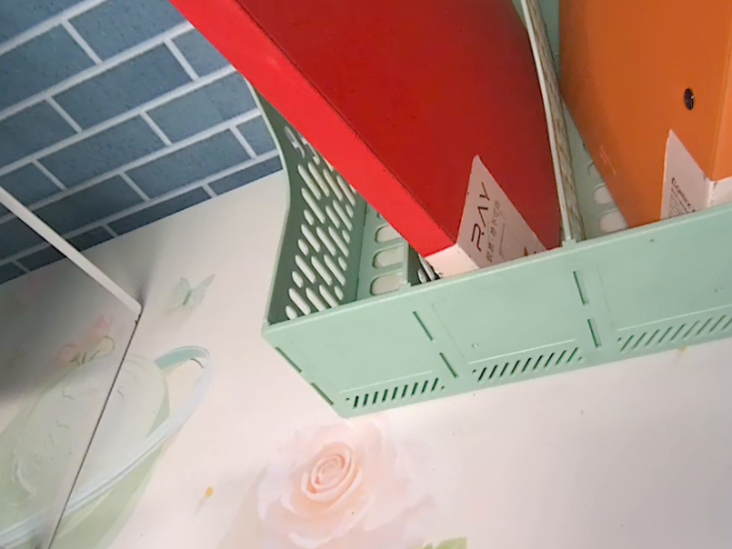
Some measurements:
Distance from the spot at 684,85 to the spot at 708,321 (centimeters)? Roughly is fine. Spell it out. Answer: eleven centimetres
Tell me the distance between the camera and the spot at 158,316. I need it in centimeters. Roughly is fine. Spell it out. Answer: fifty-five centimetres
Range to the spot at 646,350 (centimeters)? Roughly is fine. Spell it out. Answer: thirty-one centimetres
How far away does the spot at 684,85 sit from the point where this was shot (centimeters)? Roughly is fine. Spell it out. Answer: twenty-five centimetres
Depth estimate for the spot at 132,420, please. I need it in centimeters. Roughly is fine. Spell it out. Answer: forty-eight centimetres
